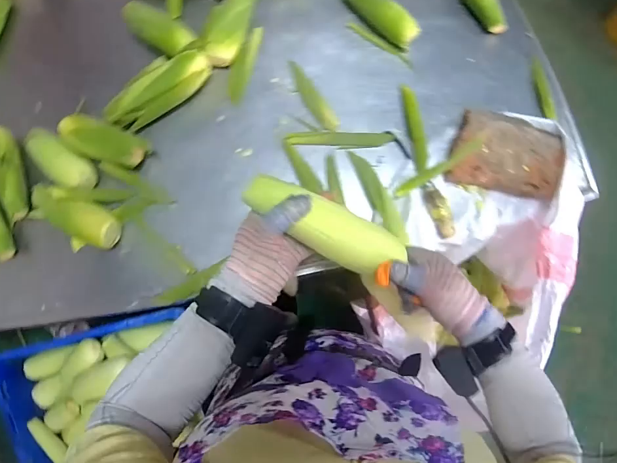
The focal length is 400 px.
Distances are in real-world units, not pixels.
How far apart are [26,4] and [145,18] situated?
0.563 metres

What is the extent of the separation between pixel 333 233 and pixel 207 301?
15.1 centimetres

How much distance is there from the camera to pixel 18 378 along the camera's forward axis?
741mm

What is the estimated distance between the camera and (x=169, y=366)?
38.3cm

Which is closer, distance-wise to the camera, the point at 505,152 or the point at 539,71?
the point at 505,152

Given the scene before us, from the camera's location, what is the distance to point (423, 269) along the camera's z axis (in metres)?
0.433

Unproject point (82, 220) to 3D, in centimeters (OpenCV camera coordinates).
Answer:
(-37.0, -1.6, 58.3)

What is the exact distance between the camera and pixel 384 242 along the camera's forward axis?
1.467 ft

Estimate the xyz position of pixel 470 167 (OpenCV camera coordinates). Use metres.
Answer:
(0.258, -0.097, 0.595)

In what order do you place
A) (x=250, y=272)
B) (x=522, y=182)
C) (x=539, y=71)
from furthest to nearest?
(x=539, y=71) > (x=522, y=182) > (x=250, y=272)

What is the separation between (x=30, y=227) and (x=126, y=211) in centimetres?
22.9

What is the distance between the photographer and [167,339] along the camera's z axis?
393 millimetres

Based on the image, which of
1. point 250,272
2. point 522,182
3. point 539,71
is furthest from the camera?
point 539,71

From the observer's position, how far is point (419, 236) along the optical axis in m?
0.613

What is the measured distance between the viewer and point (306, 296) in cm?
134.5

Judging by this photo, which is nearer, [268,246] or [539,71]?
[268,246]

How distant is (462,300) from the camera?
0.416 meters

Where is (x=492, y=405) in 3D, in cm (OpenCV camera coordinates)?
(22.5, 20.9, 41.3)

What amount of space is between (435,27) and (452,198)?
35.0 centimetres

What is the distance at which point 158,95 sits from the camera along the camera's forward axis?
626mm

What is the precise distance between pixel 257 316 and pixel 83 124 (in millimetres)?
511

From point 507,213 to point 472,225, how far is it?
7.5 centimetres
